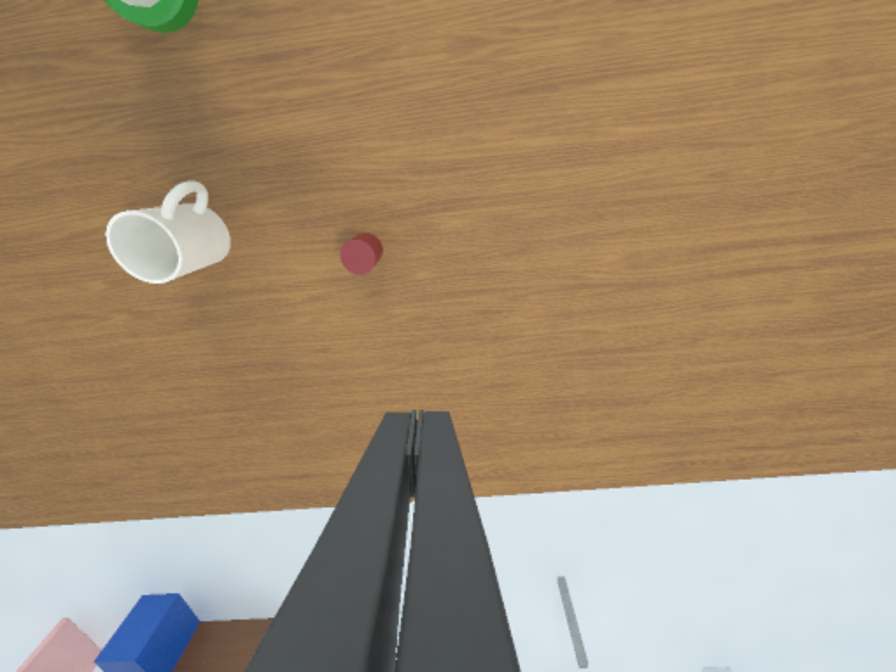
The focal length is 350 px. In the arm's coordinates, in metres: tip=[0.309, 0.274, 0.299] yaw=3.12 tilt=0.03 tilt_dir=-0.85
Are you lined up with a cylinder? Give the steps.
Cylinder: pixel (361, 252)
Going straight down, the gripper lands at: (444, 238)
Gap right in the picture ≈ -0.089 m
Gap up in the picture ≈ -0.005 m
Picture right, in the arm's axes = (cos(yaw), sin(yaw)) = (cos(3.12), sin(3.12)) = (-1.000, 0.022)
Picture up, in the arm's axes = (-sin(yaw), cos(yaw)) = (-0.022, -1.000)
Move = gap right * picture right + gap up * picture up = -0.089 * (-1.000, 0.022) + (-0.005) * (-0.022, -1.000) = (0.089, 0.003) m
Target = tip + move = (0.309, 0.274) + (0.089, 0.003) = (0.398, 0.277) m
Length of the move = sqrt(0.089^2 + 0.003^2) = 0.089 m
Lined up (within 0.02 m)? 0.089 >= 0.02, so no
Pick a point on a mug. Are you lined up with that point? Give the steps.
Mug: pixel (156, 247)
Going straight down, the gripper lands at: (444, 238)
Gap right in the picture ≈ -0.319 m
Gap up in the picture ≈ 0.002 m
Picture right, in the arm's axes = (cos(yaw), sin(yaw)) = (cos(3.12), sin(3.12)) = (-1.000, 0.022)
Picture up, in the arm's axes = (-sin(yaw), cos(yaw)) = (-0.022, -1.000)
Move = gap right * picture right + gap up * picture up = -0.319 * (-1.000, 0.022) + 0.002 * (-0.022, -1.000) = (0.319, -0.009) m
Target = tip + move = (0.309, 0.274) + (0.319, -0.009) = (0.628, 0.265) m
Length of the move = sqrt(0.319^2 + (-0.009)^2) = 0.319 m
Lined up (within 0.02 m)? 0.319 >= 0.02, so no
